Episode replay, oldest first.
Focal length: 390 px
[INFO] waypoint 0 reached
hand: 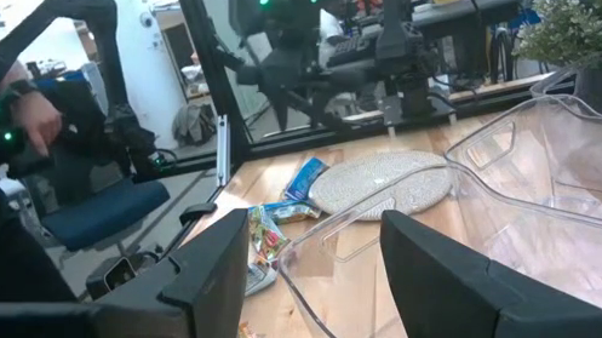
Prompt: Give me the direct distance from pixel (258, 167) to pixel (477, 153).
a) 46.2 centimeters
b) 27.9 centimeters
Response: a)

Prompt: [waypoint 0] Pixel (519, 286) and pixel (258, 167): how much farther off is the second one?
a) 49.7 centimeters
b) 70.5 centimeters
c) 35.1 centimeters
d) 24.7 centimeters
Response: b)

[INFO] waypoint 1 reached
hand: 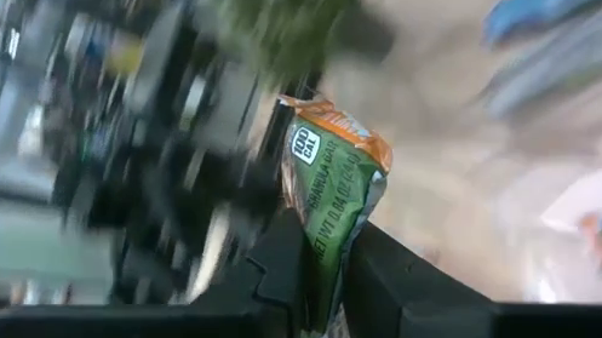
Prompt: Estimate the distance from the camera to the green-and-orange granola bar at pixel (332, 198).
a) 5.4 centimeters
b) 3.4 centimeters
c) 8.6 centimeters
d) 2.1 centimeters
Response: c)

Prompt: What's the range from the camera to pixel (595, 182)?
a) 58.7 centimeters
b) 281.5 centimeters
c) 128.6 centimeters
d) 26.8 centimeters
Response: d)

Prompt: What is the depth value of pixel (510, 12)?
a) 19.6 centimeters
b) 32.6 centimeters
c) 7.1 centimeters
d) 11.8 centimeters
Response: b)

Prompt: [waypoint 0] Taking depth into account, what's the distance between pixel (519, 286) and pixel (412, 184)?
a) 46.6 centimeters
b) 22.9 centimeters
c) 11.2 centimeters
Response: a)

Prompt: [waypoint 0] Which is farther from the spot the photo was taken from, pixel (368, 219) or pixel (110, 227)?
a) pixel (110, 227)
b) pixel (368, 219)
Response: a)

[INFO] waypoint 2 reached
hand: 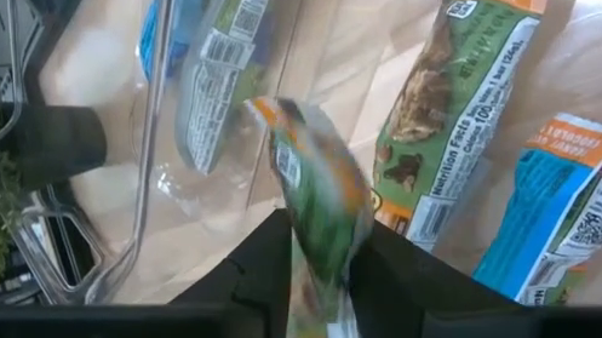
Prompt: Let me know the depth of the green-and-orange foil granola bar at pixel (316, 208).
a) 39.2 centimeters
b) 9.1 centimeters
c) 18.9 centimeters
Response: b)

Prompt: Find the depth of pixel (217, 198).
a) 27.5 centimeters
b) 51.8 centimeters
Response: a)

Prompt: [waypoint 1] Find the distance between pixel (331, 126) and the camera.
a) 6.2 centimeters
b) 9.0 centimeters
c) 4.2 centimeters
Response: b)

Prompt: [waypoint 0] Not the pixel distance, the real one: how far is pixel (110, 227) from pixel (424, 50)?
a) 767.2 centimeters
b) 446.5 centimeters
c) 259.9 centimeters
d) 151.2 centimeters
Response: d)

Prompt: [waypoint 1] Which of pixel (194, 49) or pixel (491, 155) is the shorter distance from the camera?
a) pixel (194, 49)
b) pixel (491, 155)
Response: b)

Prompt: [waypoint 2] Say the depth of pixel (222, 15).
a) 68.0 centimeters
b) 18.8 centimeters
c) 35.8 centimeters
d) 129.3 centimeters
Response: b)

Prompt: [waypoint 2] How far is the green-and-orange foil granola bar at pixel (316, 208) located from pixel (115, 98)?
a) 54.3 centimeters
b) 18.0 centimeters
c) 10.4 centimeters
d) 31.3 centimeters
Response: d)

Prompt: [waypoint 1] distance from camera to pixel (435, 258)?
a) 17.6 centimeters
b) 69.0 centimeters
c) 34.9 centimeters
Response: c)

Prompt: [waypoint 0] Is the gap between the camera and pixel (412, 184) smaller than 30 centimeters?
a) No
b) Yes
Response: a)

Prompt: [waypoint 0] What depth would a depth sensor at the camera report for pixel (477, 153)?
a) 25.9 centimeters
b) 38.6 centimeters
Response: b)

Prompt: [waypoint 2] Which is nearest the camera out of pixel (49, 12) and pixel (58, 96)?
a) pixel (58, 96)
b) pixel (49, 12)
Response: b)

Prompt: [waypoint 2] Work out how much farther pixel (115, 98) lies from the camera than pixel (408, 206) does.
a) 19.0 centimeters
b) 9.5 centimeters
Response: a)

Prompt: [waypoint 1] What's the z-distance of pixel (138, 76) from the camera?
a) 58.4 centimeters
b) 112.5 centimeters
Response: b)

